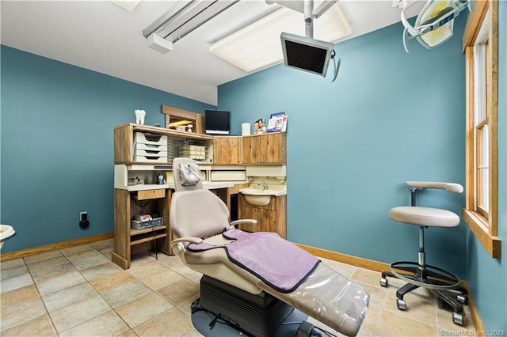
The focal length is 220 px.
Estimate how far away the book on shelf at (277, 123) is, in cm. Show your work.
Opposite edges: (276, 112), (276, 131)
True span: about 30.8 cm
Apparent span = 131 - 112 = 19 px
Depth = focal length * true span / apparent span = 220 * 30.8 / 19 = 356.6 cm
